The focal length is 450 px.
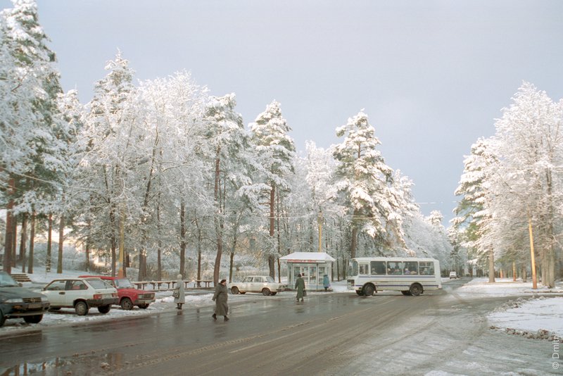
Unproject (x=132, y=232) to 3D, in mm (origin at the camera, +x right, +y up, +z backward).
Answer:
(-10219, -3020, -30938)

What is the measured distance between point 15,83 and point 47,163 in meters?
12.4

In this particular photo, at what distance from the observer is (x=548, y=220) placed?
122ft

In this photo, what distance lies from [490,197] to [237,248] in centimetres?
2588

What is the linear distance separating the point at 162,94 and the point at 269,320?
21.5m

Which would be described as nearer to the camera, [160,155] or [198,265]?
[160,155]

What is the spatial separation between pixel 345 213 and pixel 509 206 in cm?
1894

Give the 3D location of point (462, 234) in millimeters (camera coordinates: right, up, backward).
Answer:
(26089, -6636, -64875)

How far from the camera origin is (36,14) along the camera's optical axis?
35.3 metres

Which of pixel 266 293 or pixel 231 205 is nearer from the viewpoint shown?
pixel 266 293

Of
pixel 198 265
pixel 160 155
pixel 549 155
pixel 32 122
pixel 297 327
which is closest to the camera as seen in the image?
pixel 297 327

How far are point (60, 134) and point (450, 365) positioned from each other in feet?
125

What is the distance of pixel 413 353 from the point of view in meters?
10.2

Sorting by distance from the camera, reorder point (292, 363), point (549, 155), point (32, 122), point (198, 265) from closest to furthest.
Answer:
point (292, 363)
point (32, 122)
point (549, 155)
point (198, 265)

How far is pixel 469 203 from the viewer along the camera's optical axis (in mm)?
58500

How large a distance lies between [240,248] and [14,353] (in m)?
40.4

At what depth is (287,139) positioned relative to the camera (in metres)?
49.8

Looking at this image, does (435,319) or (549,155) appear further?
(549,155)

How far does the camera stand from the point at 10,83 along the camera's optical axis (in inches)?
752

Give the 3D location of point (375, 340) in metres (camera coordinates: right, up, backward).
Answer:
(2.58, -4.18, -12.38)

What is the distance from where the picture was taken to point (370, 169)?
51.4 m

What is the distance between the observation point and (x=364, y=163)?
170ft

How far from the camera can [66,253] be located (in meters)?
70.2
